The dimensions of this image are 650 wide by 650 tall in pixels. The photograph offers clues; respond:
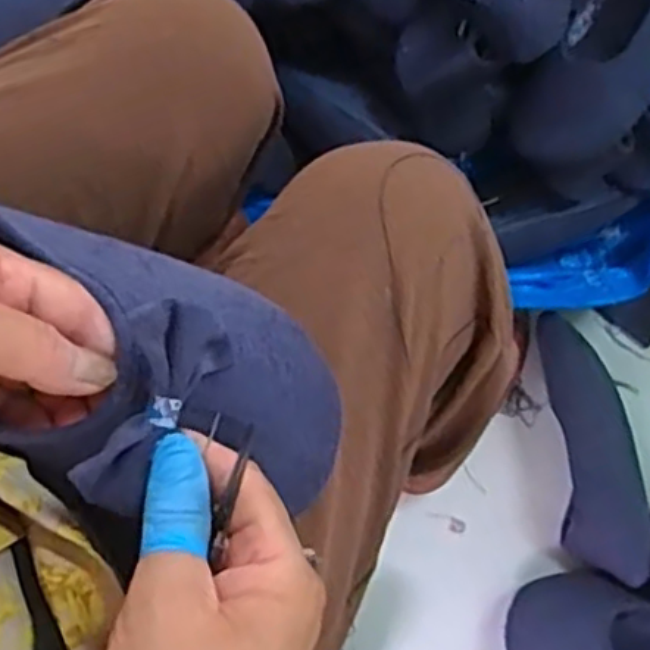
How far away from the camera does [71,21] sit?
0.383m

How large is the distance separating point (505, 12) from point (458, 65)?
0.192 ft

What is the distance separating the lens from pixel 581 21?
76.7 cm

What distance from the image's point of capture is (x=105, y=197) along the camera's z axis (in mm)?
374

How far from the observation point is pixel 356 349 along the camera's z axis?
35.7cm

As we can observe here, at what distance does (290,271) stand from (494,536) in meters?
0.543

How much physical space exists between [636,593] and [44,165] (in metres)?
0.668

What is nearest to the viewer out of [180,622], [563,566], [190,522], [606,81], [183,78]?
[180,622]

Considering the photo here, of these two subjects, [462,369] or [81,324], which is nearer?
[81,324]

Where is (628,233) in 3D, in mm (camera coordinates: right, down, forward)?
(304, -93, 858)

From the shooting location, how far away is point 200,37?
0.387m

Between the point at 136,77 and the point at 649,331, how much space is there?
657 millimetres

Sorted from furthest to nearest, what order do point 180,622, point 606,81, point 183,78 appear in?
point 606,81
point 183,78
point 180,622

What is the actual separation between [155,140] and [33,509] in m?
0.168

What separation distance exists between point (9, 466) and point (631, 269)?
668mm

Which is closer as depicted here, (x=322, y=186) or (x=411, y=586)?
(x=322, y=186)

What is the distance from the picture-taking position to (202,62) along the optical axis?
0.384 meters

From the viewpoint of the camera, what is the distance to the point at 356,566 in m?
0.373

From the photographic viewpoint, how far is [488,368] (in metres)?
0.437

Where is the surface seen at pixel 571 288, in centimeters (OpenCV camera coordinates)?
(23.3, -3.5, 81.1)

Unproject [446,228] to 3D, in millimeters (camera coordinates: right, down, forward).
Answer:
(54, -43, 378)

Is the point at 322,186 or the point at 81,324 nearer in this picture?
the point at 81,324

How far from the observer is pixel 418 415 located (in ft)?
1.260
